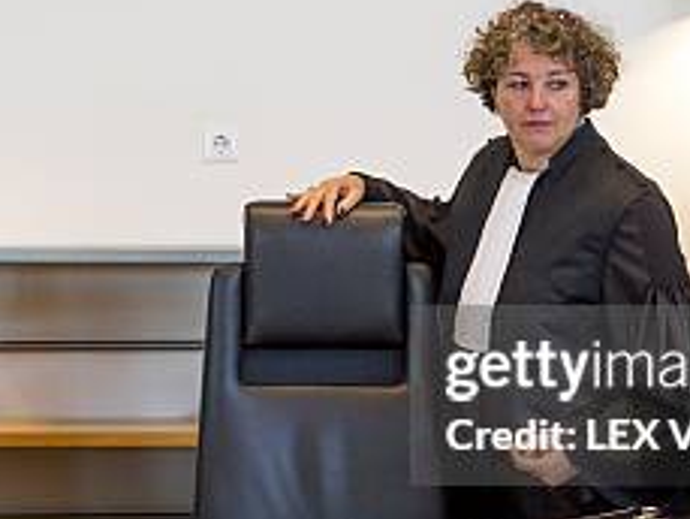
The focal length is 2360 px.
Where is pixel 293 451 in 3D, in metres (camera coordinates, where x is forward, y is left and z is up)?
(3.83, 0.08, -0.31)

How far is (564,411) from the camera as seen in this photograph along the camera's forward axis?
12.9 feet

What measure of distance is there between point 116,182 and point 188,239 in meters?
0.21

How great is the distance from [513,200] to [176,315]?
165 centimetres

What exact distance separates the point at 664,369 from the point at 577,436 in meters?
0.18

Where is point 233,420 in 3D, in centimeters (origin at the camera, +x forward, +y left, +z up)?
(382, 18, -26)

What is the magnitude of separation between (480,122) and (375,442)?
1726 millimetres

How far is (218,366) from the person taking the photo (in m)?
3.82

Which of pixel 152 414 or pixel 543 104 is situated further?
pixel 152 414

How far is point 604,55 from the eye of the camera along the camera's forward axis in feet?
12.8

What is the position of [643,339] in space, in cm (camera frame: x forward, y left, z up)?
(384, -48, -13)

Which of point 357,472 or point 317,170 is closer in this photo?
point 357,472

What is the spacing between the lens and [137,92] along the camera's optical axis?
5.36 meters

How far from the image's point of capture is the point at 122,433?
5.11m

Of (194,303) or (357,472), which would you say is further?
(194,303)

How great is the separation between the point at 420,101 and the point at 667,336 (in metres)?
1.70

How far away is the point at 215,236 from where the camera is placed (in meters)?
5.38

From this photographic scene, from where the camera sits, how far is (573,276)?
12.6ft

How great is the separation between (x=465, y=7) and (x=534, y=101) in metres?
1.58

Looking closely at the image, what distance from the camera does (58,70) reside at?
5.35m

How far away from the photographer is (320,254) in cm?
379
